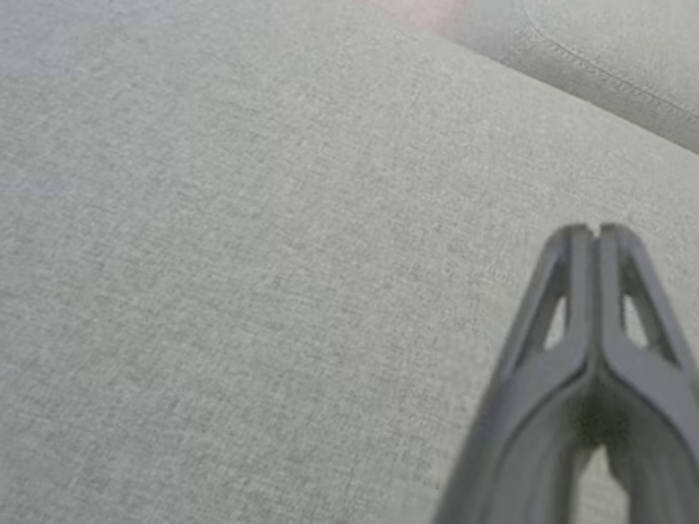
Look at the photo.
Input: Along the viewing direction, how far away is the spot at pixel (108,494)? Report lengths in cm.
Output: 22.2 centimetres
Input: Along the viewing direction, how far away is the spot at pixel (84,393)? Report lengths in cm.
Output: 23.9 centimetres
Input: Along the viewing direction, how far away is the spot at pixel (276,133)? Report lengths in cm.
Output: 34.3 centimetres
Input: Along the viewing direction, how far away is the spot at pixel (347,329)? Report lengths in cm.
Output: 27.3 centimetres
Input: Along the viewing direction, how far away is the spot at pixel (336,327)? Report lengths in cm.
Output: 27.3 centimetres
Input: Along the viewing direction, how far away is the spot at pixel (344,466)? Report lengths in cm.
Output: 23.8 centimetres
